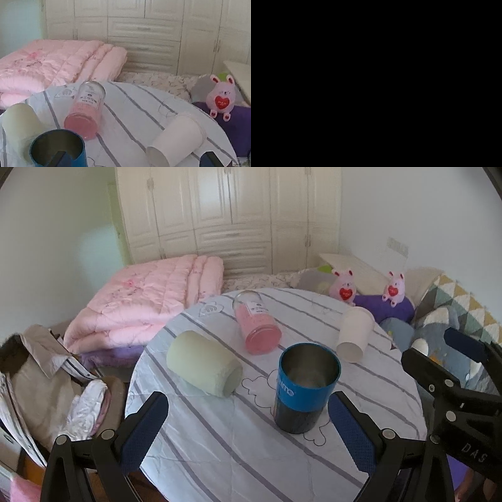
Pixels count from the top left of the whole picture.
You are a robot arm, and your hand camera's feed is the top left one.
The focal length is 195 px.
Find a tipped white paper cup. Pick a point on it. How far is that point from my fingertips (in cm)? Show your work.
Where the fingertips would meet: pixel (136, 157), depth ≈ 12.9 cm
Tipped white paper cup: pixel (174, 146), depth ≈ 29.1 cm
Ahead = object depth - fingertip depth = 29.1 - 12.9 = 16.2 cm
Right of the fingertips ≈ 6.1 cm
Down from the fingertips ≈ 2.9 cm
Straight-line distance = √(ahead² + right² + down²) = √(16.2² + 6.1² + 2.9²) = 17.6 cm
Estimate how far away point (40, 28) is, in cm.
306.0
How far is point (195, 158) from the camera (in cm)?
32.8
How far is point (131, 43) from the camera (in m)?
2.00
